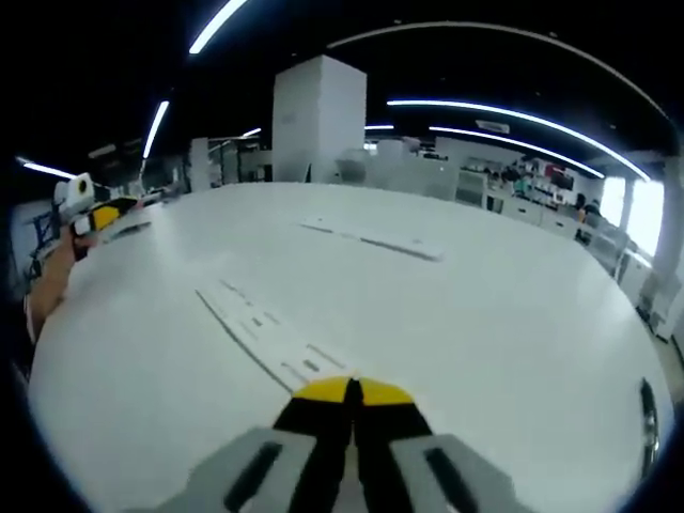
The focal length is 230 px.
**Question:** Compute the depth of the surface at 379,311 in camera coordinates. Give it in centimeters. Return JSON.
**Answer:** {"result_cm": 18.6}

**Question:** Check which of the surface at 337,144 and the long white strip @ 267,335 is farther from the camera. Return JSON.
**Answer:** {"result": "surface at 337,144"}

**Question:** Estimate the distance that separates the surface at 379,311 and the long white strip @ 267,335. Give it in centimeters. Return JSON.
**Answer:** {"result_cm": 9.3}

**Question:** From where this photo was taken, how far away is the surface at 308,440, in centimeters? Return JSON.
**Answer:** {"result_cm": 5.6}

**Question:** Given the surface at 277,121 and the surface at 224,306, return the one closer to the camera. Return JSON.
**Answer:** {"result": "surface at 224,306"}

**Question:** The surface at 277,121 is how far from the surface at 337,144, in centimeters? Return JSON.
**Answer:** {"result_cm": 104.8}

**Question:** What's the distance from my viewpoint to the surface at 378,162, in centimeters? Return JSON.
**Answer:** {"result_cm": 102.1}

